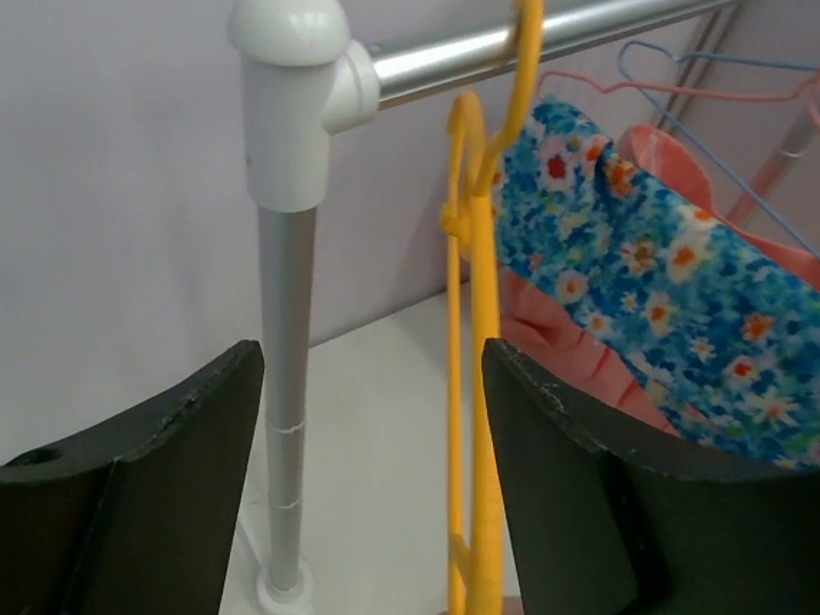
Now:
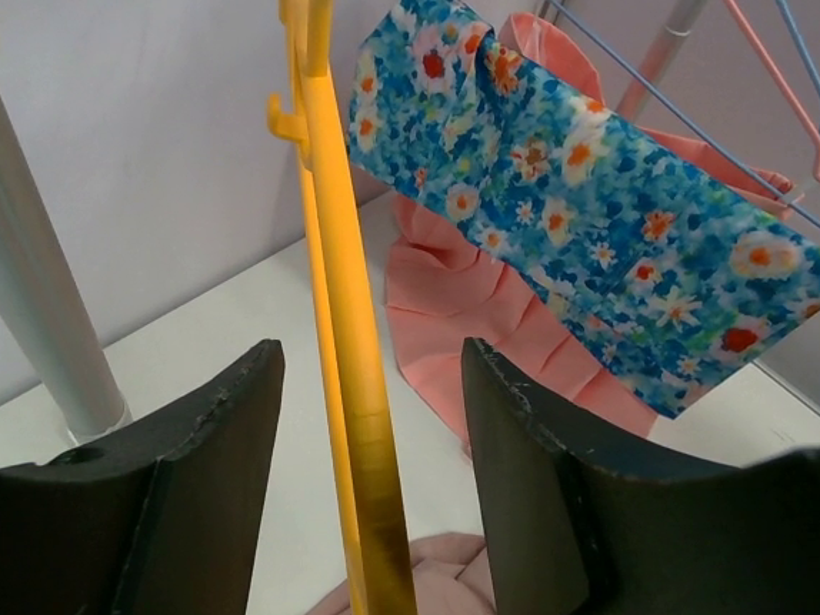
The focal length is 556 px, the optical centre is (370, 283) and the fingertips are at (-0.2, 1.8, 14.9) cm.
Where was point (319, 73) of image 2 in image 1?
[482, 194]
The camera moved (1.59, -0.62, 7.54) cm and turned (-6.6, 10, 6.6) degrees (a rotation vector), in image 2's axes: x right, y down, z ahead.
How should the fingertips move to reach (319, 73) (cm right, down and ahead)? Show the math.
Same point in image 1: (482, 194)
Lens distortion: small
With the camera's turn undone = (482, 194) rotated by (6.6, -10, -6.6) degrees = (371, 122)
Disparity in x = 371 − 319 = 52 px
Pixels from centre = 371 − 370 = 1 px
Depth = (focal length × move right − pixels from centre × move ahead) / disparity = (556 × 1.59 − 1 × 7.54) / 52 = (884.04 − 7.54) / 52 = 876.5 / 52 = 16.9 cm
Right of the camera = (x − centre x) × depth / focal length = (319 − 370) × 16.9 / 556 = -1.6 cm
Down from the camera = (y − centre y) × depth / focal length = (73 − 283) × 16.9 / 556 = -6.4 cm
From the fingertips = (right, down, depth) − fingertips = (-1.6, -6.4, 16.9) − (-0.2, 1.8, 14.9) = (-1.4, -8.2, 2.0) cm
Between the fingers? no
